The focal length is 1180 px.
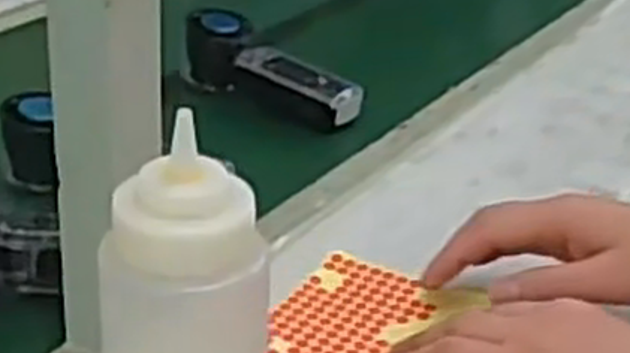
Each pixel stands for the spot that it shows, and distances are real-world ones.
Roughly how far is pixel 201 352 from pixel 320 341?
0.207m

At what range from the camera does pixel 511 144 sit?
927 mm

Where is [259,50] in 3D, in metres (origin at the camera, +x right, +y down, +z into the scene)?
(-0.047, -0.107, 1.010)

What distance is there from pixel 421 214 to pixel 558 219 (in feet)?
0.582

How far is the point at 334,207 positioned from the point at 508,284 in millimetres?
214

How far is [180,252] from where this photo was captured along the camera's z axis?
0.449 metres

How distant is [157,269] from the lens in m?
0.451

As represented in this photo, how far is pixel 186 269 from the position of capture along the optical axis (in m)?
0.449

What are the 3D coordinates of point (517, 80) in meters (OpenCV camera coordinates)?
(0.181, -0.086, 1.079)

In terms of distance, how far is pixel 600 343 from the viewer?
0.560m

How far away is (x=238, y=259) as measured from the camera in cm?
45.9

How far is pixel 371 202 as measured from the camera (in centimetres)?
84.1

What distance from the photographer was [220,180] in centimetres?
45.8

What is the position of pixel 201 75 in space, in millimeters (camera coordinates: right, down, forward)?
(-100, -89, 1044)

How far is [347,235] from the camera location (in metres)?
0.791
